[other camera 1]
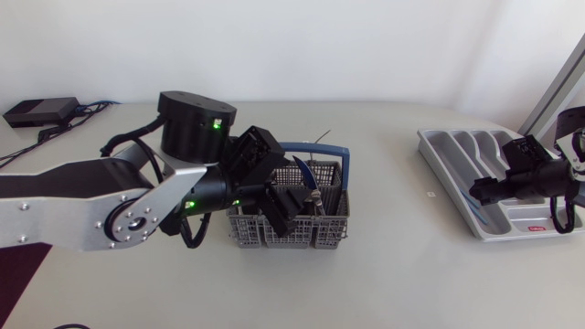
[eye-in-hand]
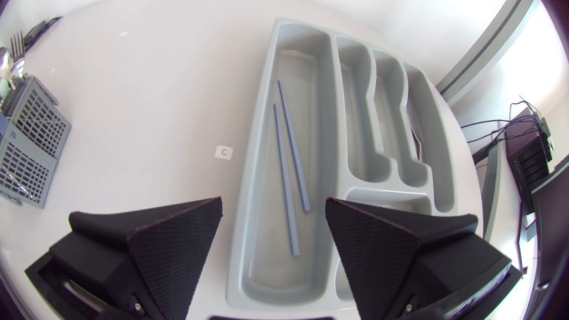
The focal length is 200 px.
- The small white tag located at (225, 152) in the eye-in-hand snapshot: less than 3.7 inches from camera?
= Nope.
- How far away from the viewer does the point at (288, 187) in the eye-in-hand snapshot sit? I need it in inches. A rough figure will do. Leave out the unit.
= 8
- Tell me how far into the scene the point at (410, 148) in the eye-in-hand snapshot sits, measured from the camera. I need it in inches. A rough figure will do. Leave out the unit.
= 9
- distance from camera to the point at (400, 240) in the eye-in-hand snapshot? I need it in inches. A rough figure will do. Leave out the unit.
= 2
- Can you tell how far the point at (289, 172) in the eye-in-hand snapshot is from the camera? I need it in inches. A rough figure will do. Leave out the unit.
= 9
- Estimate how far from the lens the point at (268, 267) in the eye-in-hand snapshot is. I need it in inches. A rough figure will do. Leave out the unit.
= 7
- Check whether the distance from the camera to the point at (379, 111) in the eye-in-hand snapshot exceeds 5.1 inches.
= Yep.
